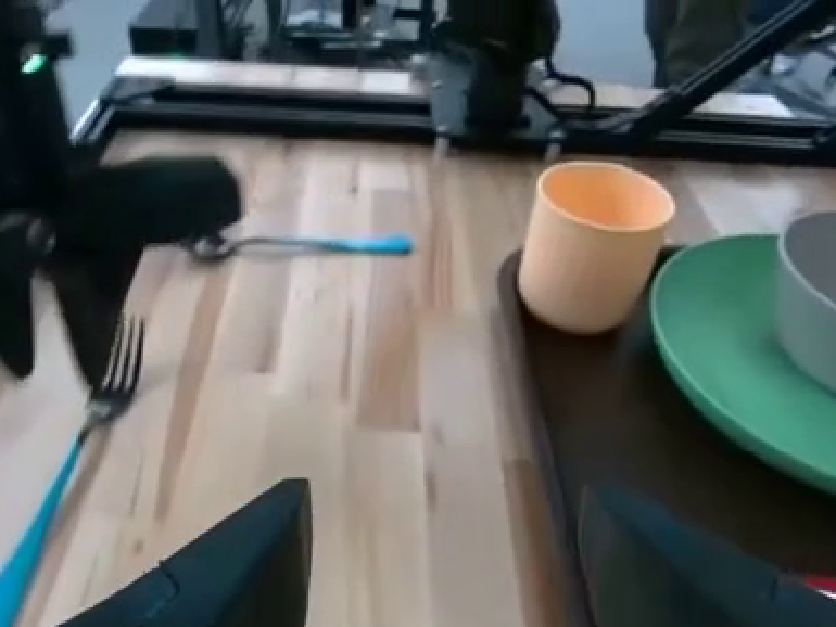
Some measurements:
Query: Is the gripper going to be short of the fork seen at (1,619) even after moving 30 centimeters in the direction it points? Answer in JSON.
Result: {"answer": false}
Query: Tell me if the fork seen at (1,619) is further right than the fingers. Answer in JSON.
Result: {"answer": false}
